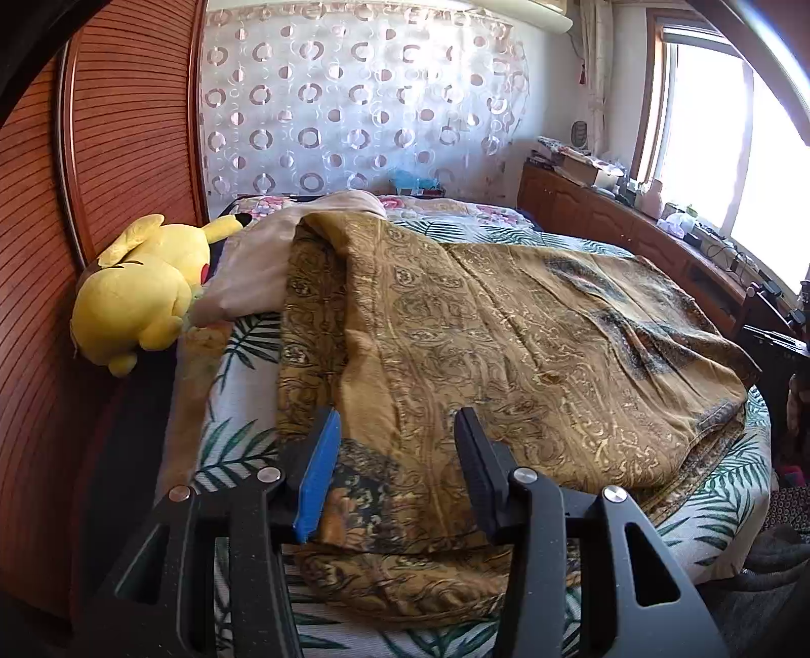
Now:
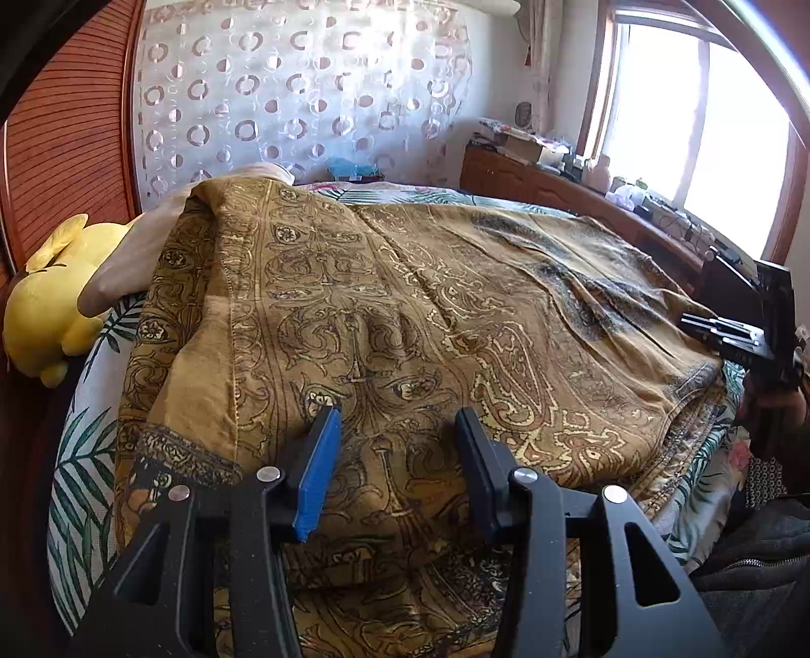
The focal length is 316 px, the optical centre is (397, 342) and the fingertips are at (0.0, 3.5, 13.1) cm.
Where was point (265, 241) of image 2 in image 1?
[388, 282]
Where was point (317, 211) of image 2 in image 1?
[419, 251]
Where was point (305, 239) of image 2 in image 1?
[418, 281]
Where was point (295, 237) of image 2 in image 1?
[411, 280]
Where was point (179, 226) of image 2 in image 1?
[298, 254]
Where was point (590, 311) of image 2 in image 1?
[638, 355]
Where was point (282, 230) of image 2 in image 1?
[400, 272]
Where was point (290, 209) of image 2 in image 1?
[399, 249]
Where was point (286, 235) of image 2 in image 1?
[403, 277]
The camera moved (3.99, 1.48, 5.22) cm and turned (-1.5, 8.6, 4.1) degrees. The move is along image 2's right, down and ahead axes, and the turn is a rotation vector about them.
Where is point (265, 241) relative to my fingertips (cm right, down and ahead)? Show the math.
Same point in image 1: (388, 282)
Lens distortion: too large to triangulate
Depth ≈ 18.3 cm
Right of the camera ≈ -8.5 cm
Down from the camera ≈ -6.5 cm
Offset = (right, down, depth) - fingertips = (-8.5, -6.5, 18.3) - (0.0, 3.5, 13.1) = (-8.5, -10.0, 5.2) cm
Between the fingers? no
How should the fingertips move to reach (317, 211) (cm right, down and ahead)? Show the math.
Same point in image 1: (419, 251)
Lens distortion: too large to triangulate
Depth ≈ 24.2 cm
Right of the camera ≈ -6.7 cm
Down from the camera ≈ -11.0 cm
Offset = (right, down, depth) - fingertips = (-6.7, -11.0, 24.2) - (0.0, 3.5, 13.1) = (-6.7, -14.5, 11.1) cm
Between the fingers? no
